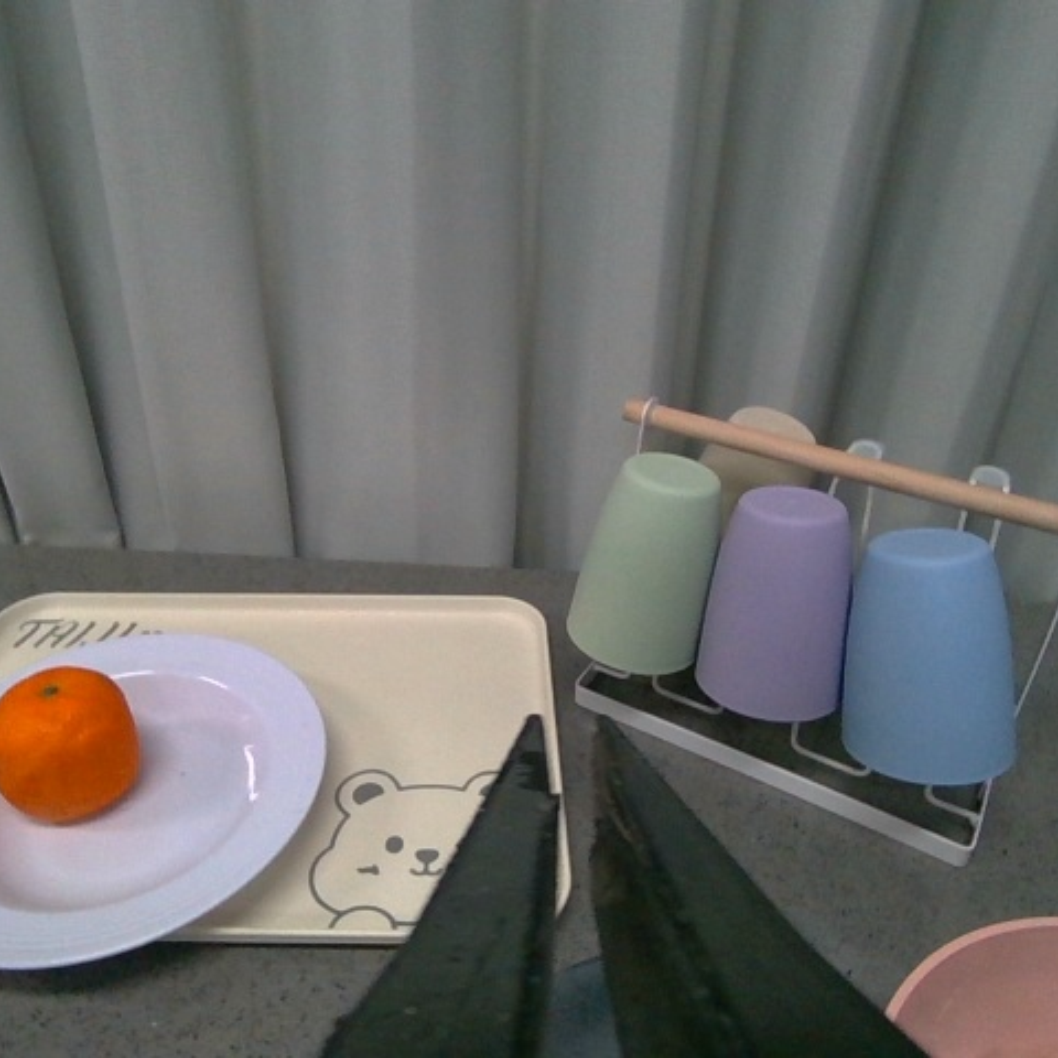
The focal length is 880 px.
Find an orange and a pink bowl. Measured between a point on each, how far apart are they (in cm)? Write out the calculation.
Orange: pixel (60, 732), depth ≈ 42.4 cm
Pink bowl: pixel (1030, 986), depth ≈ 30.7 cm
Difference in the image plane ≈ 40.3 cm
Depth difference = 42.4 - 30.7 = 11.7 cm
Total distance = √(difference in the image plane² + depth difference²) = √(40.3² + 11.7²) = 42.0 cm
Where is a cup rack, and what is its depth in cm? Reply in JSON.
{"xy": [805, 761], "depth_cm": 48.8}
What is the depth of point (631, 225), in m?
0.56
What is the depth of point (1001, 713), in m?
0.40
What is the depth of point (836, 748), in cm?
49.2
